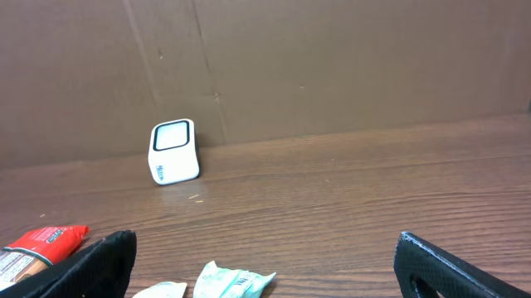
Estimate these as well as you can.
<question>If the gripper were to line up with the red-topped packet, would it shift left or right?</question>
<answer>left</answer>
